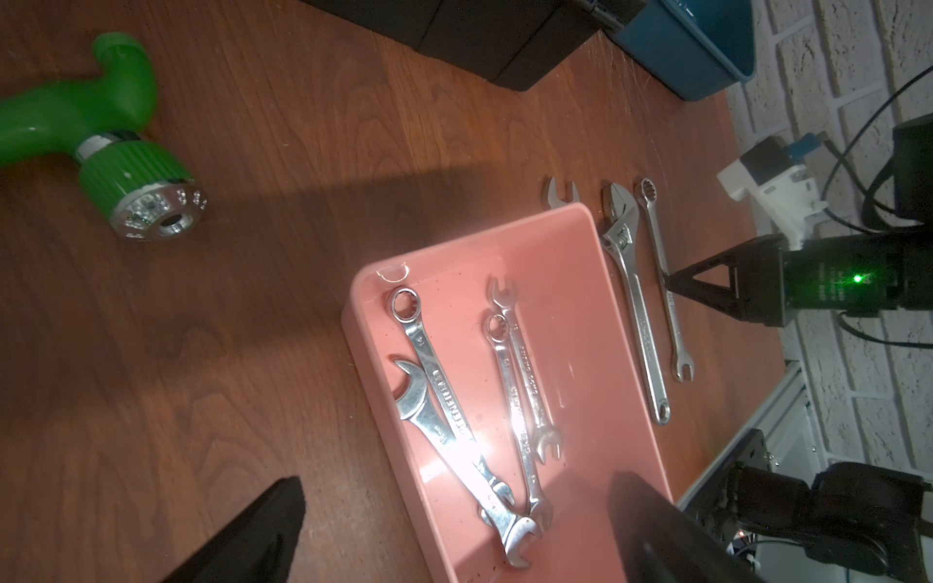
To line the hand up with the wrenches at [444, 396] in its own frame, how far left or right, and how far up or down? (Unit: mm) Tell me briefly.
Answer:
It's 12 mm to the left and 76 mm down.
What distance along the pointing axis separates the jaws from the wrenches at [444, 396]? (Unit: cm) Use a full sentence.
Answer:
The approach depth from the fingertips to the wrenches at [444, 396] is about 11.3 cm.
